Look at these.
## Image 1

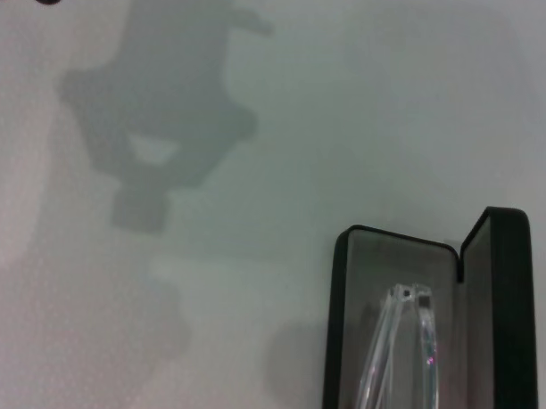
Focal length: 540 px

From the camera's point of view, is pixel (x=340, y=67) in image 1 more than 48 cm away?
no
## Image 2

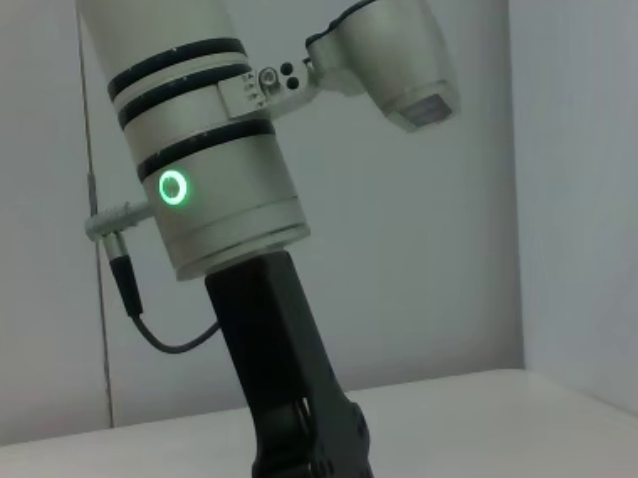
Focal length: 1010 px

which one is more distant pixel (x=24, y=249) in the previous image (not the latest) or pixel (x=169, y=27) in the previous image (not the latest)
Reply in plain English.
Pixel (x=169, y=27) in the previous image (not the latest) is the more distant one.
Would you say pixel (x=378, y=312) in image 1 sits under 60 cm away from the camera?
yes
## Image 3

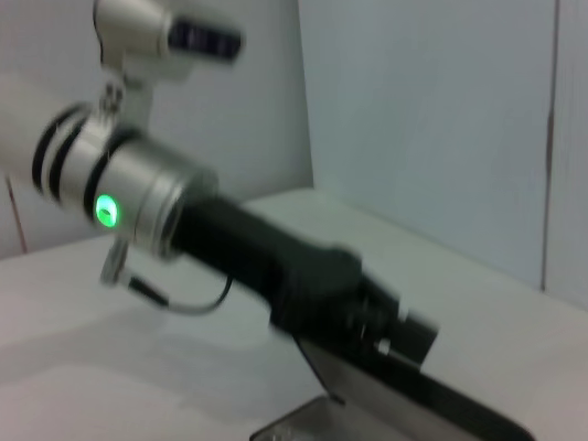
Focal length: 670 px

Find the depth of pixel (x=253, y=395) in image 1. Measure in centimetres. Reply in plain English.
It's roughly 25.1 cm from the lens.
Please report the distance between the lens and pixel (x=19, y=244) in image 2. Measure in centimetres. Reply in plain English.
Pixel (x=19, y=244) in image 2 sits about 77.9 cm away.
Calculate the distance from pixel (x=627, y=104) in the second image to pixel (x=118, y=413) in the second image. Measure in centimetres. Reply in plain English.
About 46.2 cm, straight-line.
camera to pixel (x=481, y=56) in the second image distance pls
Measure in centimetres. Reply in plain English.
87.1 cm from the camera.
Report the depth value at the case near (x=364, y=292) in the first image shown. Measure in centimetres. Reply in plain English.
26.6 cm, roughly.
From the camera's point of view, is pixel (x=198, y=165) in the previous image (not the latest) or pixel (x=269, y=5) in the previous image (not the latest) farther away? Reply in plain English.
Pixel (x=269, y=5) in the previous image (not the latest) is deeper.
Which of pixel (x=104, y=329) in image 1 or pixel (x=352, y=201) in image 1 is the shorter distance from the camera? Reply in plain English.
Pixel (x=104, y=329) in image 1, I think.
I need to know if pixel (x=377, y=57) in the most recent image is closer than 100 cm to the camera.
yes
